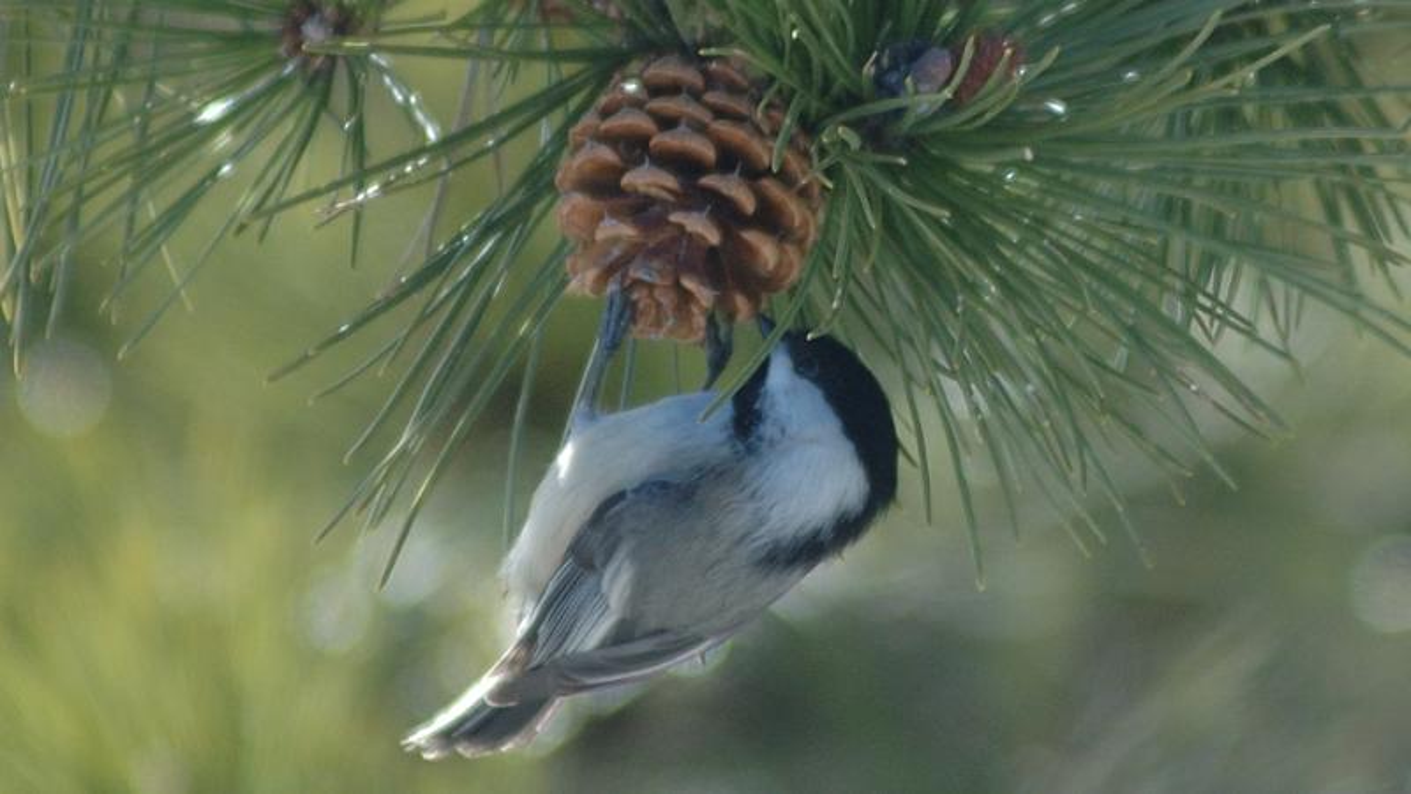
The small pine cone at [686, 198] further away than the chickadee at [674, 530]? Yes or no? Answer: no
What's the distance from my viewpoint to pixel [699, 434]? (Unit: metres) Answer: 0.633 metres
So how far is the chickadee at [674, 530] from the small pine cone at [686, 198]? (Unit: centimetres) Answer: 14.8 centimetres
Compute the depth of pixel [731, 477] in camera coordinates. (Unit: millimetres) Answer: 636 millimetres
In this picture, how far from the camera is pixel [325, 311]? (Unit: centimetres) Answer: 78.0 centimetres
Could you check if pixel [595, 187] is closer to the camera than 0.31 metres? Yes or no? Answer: no
